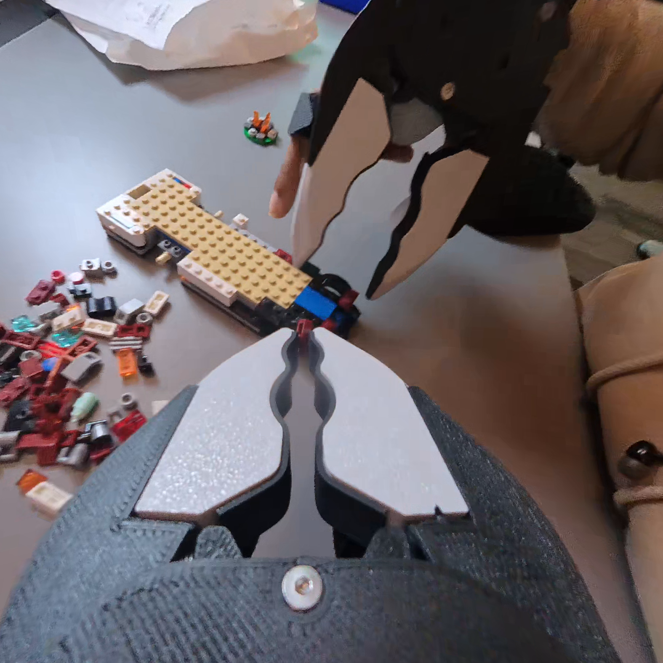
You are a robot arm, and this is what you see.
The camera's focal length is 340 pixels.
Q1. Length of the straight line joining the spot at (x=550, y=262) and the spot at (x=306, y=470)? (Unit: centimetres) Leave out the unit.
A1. 31.5

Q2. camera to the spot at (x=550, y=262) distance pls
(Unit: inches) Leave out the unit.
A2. 13.8

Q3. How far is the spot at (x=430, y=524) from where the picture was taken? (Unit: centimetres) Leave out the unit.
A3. 6.2

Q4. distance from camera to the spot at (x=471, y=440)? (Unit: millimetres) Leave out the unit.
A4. 81

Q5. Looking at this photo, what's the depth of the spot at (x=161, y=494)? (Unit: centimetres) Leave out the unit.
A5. 6.2

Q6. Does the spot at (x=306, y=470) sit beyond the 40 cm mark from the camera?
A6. Nope.

